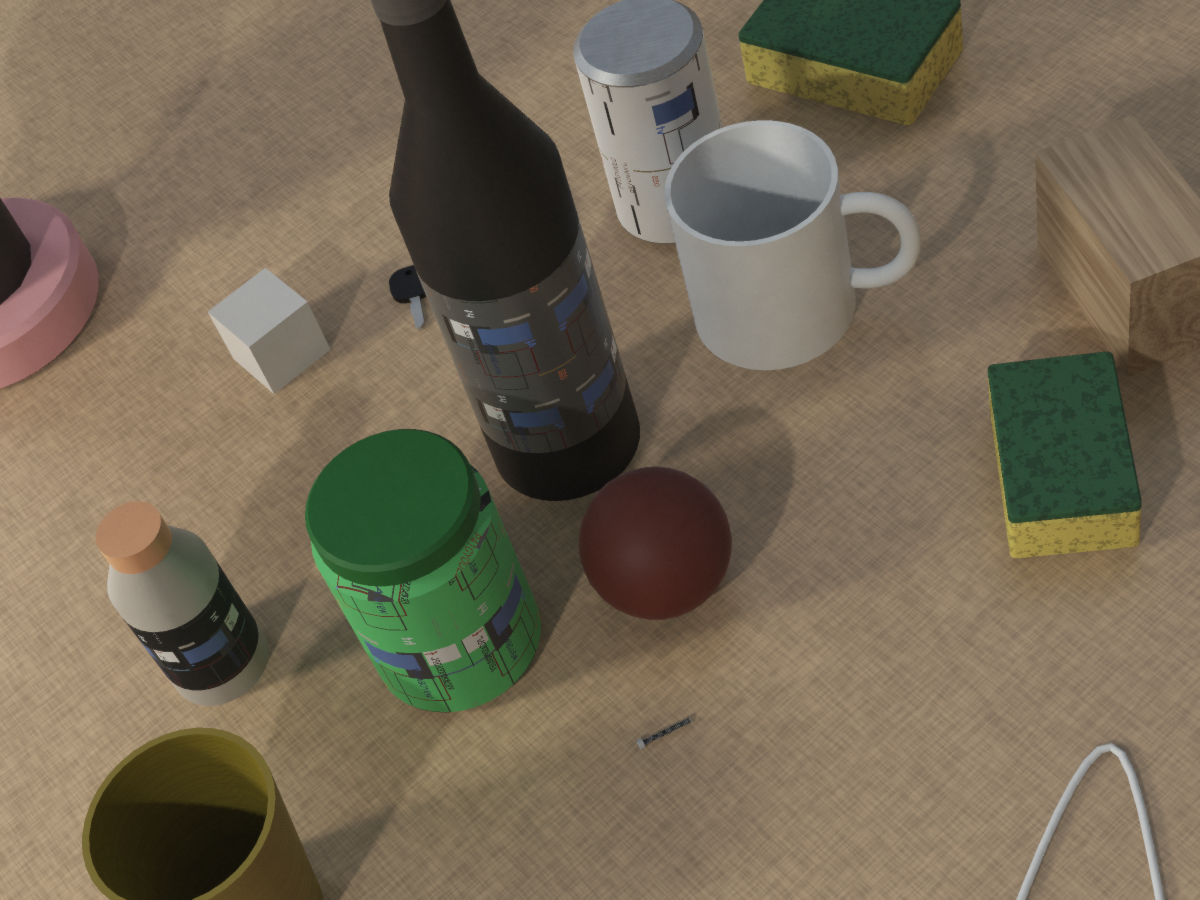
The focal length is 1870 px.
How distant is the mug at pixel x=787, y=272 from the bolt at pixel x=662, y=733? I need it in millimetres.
228 mm
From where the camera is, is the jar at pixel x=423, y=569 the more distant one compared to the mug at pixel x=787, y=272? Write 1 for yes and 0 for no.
0
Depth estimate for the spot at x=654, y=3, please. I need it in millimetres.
948 mm
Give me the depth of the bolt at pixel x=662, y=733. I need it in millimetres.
831 mm
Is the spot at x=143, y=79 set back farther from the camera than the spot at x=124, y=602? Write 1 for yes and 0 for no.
1
